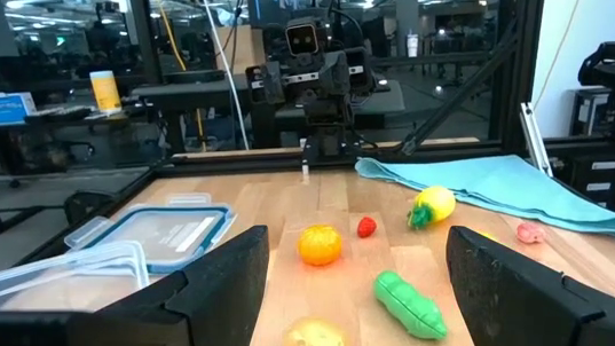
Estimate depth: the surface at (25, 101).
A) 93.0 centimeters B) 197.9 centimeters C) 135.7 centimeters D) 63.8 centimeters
B) 197.9 centimeters
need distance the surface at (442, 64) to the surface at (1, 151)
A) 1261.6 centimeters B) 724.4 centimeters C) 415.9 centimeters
C) 415.9 centimeters
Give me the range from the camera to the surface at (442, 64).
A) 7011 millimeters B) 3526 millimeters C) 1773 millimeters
B) 3526 millimeters
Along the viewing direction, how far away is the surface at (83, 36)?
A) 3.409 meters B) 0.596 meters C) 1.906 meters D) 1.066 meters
A) 3.409 meters
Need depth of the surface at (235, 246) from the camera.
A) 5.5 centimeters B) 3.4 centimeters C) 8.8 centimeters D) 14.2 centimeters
C) 8.8 centimeters
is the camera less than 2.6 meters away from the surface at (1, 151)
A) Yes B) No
B) No
